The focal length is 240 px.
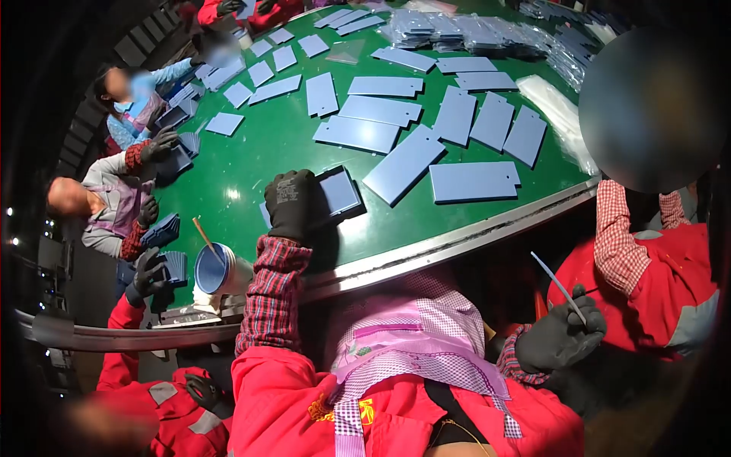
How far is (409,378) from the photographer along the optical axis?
0.777 feet

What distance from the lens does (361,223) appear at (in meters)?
0.433

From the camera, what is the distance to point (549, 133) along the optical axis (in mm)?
413

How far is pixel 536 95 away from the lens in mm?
447

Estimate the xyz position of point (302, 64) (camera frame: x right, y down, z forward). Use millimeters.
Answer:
(-224, -560, 640)

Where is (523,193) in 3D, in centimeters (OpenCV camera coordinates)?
(31.0, -6.8, 39.2)

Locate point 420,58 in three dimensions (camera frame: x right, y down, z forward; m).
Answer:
(0.154, -0.494, 0.543)

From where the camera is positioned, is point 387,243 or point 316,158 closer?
point 387,243

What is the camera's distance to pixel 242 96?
65.0 cm

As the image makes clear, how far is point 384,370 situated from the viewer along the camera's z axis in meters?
0.227

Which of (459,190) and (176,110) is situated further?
(176,110)

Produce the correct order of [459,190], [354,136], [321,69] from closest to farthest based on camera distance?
1. [459,190]
2. [354,136]
3. [321,69]

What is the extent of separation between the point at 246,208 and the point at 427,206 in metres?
0.402

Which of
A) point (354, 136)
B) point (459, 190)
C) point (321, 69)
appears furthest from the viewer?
point (321, 69)

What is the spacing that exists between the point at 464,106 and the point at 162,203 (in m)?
1.020

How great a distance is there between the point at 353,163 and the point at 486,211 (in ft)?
0.918

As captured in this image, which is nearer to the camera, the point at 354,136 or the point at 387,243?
the point at 387,243

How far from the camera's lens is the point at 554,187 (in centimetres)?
38.0

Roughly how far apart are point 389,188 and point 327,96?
0.328 m

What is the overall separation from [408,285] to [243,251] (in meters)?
0.373

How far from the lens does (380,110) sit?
492 mm

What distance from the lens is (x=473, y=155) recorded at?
0.434 m

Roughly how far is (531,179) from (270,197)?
50.7 cm
